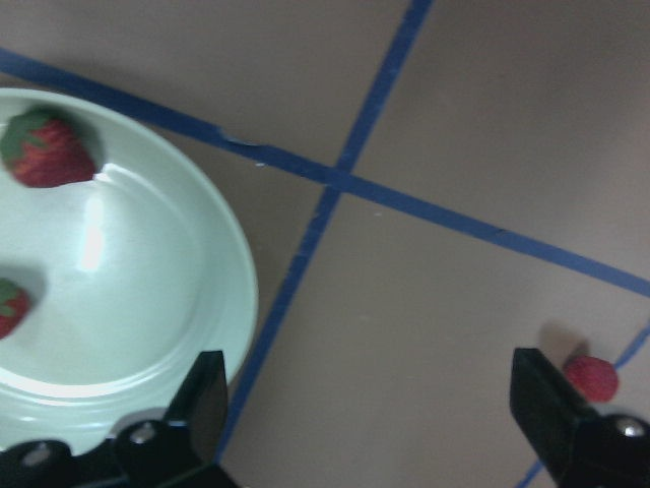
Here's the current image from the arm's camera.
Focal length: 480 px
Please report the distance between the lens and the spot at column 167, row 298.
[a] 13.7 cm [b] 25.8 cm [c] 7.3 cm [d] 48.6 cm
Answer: b
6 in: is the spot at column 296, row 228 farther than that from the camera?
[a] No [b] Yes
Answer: b
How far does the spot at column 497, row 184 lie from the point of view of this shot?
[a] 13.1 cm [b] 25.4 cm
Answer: b
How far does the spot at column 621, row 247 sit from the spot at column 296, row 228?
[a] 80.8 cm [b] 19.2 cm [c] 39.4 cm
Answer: b
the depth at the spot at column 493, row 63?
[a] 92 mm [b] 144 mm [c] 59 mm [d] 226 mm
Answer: d
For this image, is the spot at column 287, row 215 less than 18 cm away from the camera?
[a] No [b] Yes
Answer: a
